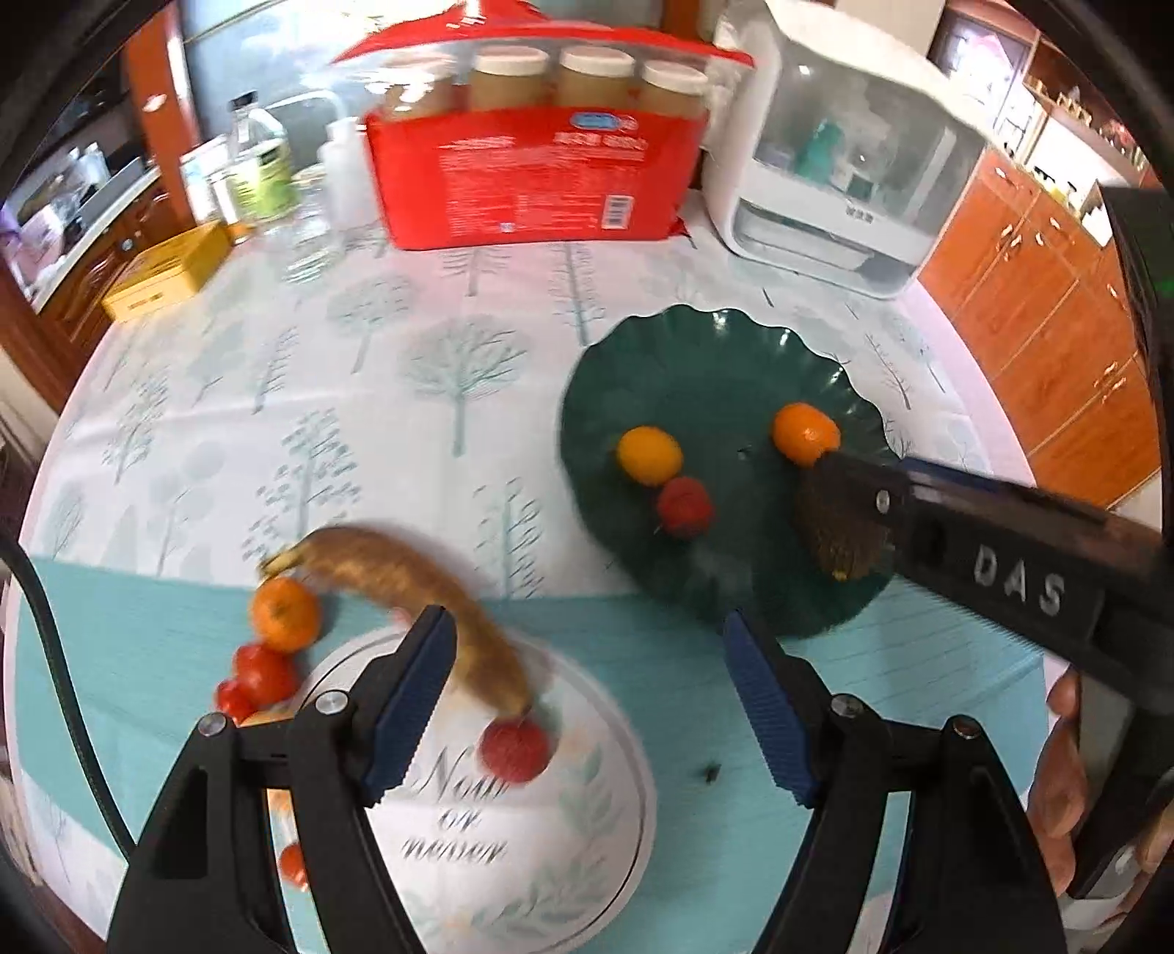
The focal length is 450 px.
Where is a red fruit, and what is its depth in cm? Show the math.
Location: (684, 505)
Edge pixels: (668, 481), (698, 535)
Span in the image = √((698 − 668)² + (535 − 481)²) = 62 px
Physical span ≈ 3.2 cm
Depth = focal length × physical span / span in the image = 450 × 3.2 / 62 = 23.2 cm
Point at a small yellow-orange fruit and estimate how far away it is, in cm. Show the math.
Location: (648, 456)
Edge pixels: (628, 476), (669, 435)
Span in the image = √((669 − 628)² + (476 − 435)²) = 58 px
Physical span ≈ 3.3 cm
Depth = focal length × physical span / span in the image = 450 × 3.3 / 58 = 25.6 cm
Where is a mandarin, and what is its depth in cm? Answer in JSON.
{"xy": [285, 613], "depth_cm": 18.4}
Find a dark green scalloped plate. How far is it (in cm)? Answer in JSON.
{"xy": [705, 368], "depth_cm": 30.6}
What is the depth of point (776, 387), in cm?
30.6
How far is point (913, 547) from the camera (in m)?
0.076
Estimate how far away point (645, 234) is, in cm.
38.9
